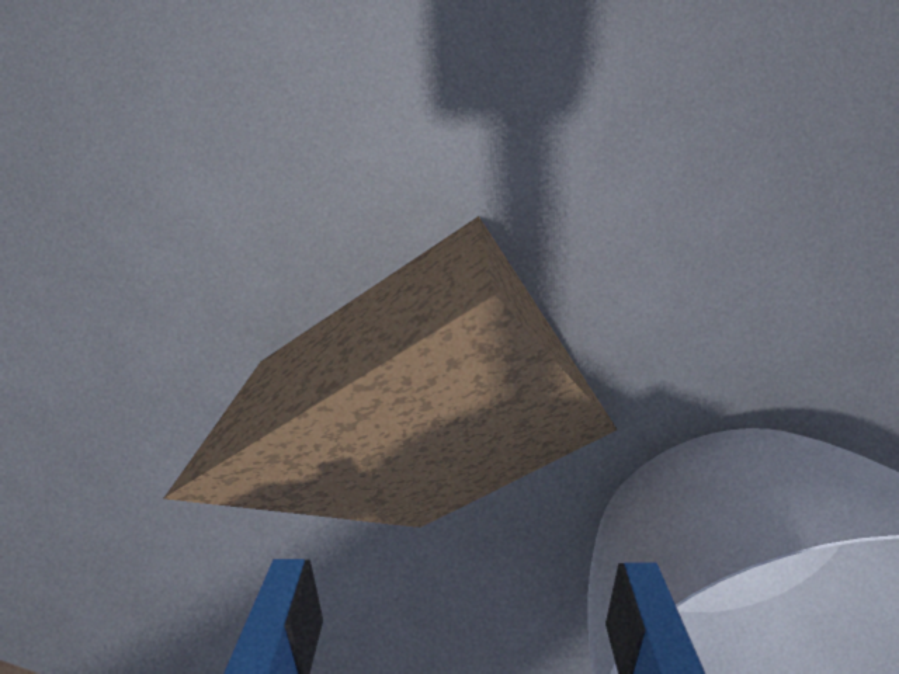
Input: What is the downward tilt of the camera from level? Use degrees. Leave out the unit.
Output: 64
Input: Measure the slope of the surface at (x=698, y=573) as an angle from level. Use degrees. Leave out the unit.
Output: 88
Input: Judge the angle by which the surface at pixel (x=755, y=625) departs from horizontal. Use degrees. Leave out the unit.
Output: 65
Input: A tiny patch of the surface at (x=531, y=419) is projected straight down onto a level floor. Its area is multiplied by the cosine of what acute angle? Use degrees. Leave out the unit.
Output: 34
